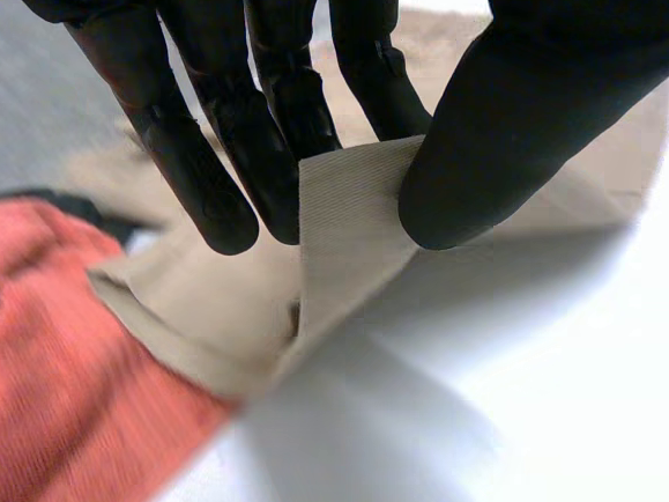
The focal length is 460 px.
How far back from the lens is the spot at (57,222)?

From the lens, the spot at (57,222) is about 0.31 m away.

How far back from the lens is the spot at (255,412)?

From the lens, the spot at (255,412) is about 0.22 m away.

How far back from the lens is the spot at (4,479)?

From the lens, the spot at (4,479) is about 0.20 m away.

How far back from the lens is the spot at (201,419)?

From the lens, the spot at (201,419) is about 0.22 m away.

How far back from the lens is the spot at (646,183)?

From the lens, the spot at (646,183) is about 0.25 m away.

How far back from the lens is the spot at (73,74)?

From the lens, the spot at (73,74) is about 0.56 m away.

